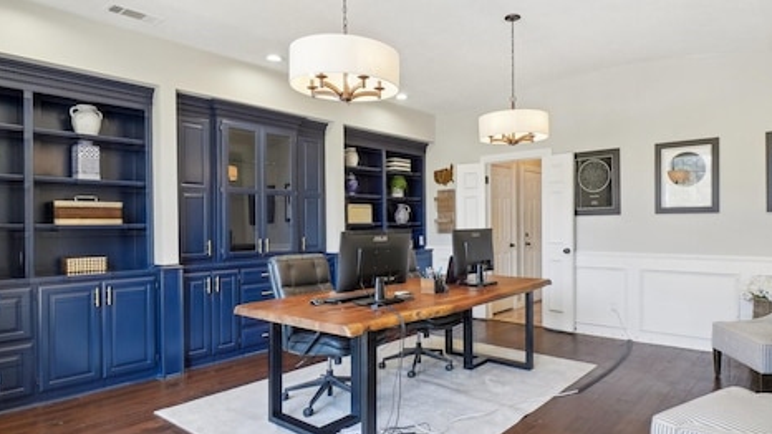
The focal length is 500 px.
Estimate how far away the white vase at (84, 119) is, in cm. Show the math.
Edges: (70, 118), (103, 118)
True span ~ 25.4 cm
Span in pixels = 103 - 70 = 33 px
Distance from the camera = focal length * true span / span in pixels = 500 * 25.4 / 33 = 384.8 cm
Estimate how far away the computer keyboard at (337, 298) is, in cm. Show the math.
Edges: (311, 304), (371, 293)
True span ~ 39.0 cm
Span in pixels = sqrt((371 - 311)**2 + (304 - 293)**2) = 61 px
Distance from the camera = focal length * true span / span in pixels = 500 * 39.0 / 61 = 319.7 cm
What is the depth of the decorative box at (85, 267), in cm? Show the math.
Edges: (62, 267), (108, 264)
True span ~ 35.3 cm
Span in pixels = sqrt((108 - 62)**2 + (267 - 264)**2) = 46 px
Distance from the camera = focal length * true span / span in pixels = 500 * 35.3 / 46 = 383.7 cm
